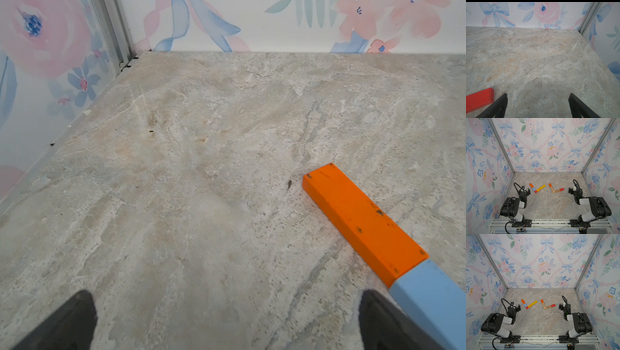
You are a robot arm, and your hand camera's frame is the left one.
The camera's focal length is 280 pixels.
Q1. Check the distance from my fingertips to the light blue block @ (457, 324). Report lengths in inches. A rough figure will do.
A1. 5

